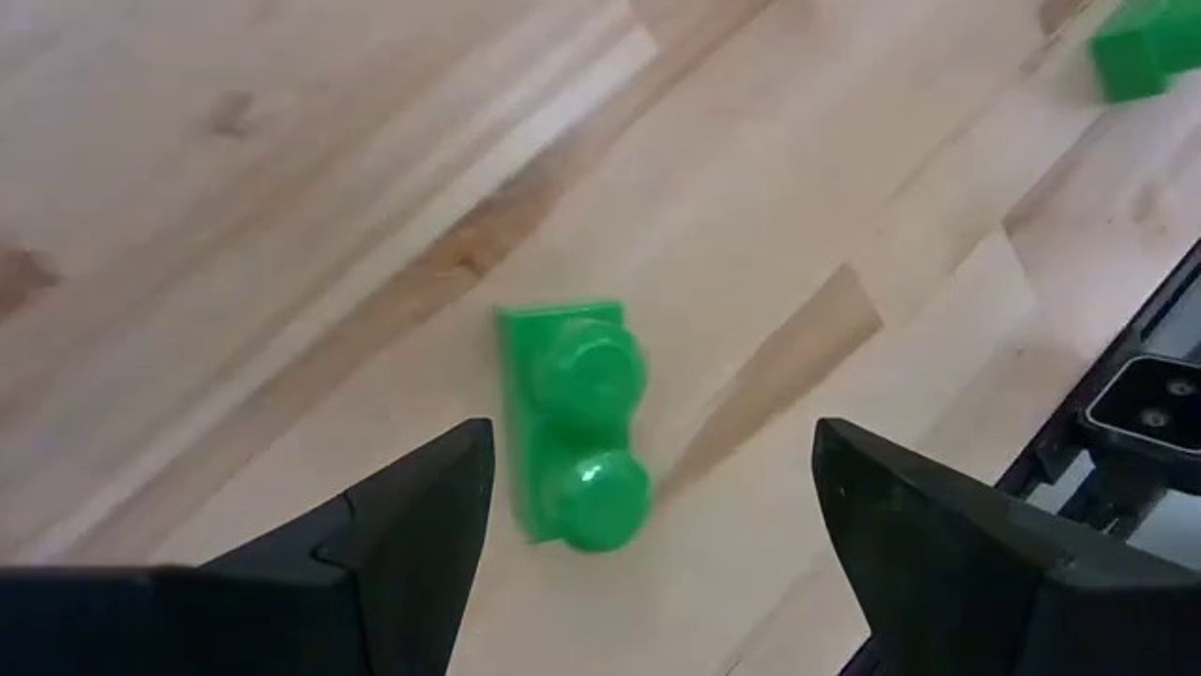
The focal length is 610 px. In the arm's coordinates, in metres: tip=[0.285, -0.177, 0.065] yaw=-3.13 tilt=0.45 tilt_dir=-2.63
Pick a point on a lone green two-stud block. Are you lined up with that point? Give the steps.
Lone green two-stud block: pixel (573, 427)
Going straight down, the gripper lands at: (575, 397)
Error right in the image ≈ 0.001 m
Error up in the image ≈ -0.008 m
Image right, in the arm's axes = (cos(yaw), sin(yaw)) = (cos(-3.13), sin(-3.13)) = (-1.000, -0.012)
Image up, in the arm's axes = (-sin(yaw), cos(yaw)) = (0.012, -1.000)
Move = error right · image right + error up · image up = 0.001 · (-1.000, -0.012) + (-0.008) · (0.012, -1.000) = (-0.001, 0.008) m
Target = tip + move = (0.285, -0.177) + (-0.001, 0.008) = (0.284, -0.169) m
Distance to move = √((-0.001)² + 0.008²) = 0.008 m
Lined up (within 0.02 m)? 0.008 < 0.02, so yes
